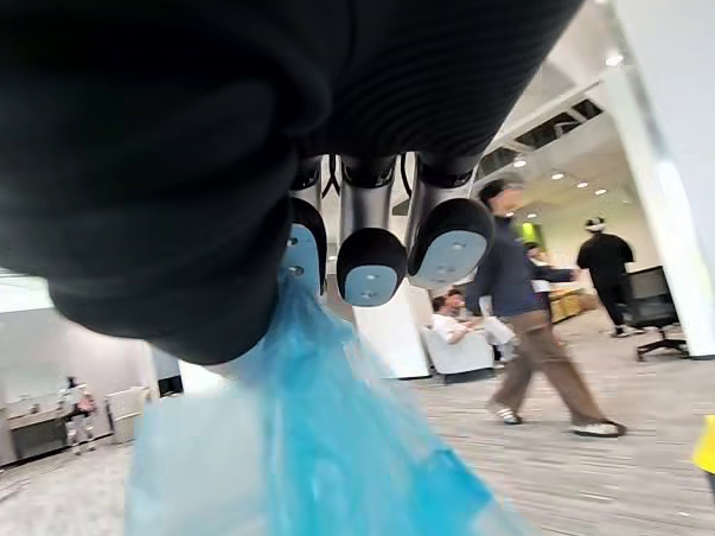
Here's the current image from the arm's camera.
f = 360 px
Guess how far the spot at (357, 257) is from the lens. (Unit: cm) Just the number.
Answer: 12
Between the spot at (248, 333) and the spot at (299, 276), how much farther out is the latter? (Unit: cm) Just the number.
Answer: 2
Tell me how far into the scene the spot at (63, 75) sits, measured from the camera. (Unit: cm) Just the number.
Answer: 4
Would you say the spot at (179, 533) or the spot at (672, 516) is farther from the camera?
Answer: spot at (672, 516)
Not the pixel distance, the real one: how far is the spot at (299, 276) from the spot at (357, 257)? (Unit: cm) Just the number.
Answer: 2
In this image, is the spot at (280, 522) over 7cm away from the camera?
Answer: yes
